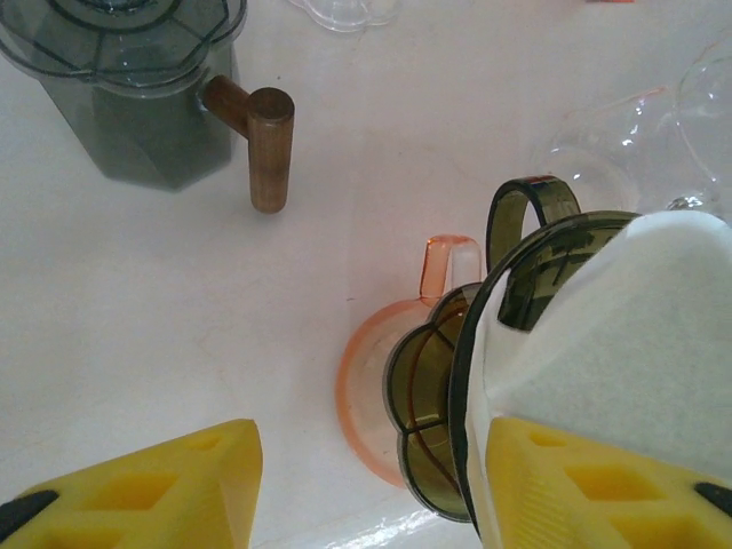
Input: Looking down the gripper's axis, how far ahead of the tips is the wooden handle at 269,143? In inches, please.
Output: 4.9 inches
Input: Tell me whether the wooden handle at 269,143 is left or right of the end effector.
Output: Left
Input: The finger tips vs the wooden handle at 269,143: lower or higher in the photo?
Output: Lower
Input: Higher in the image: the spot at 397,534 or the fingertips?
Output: The fingertips
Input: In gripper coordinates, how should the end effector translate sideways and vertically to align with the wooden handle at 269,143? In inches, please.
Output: Left 1.7 inches / up 1.6 inches
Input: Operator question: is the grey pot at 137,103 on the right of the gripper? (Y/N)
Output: N
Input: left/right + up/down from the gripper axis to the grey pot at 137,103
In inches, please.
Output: Left 3.7 inches / up 2.2 inches
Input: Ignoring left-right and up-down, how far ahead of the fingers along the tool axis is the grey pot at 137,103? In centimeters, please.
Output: 11.9 centimeters
